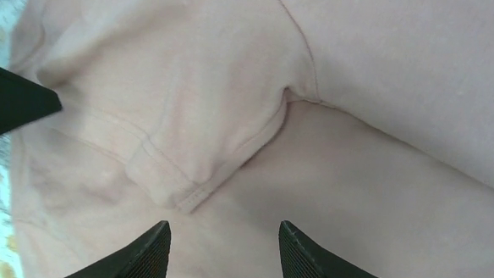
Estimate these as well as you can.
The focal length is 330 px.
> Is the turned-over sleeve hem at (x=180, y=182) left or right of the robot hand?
left
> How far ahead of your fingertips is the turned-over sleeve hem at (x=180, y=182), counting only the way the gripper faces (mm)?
55 millimeters
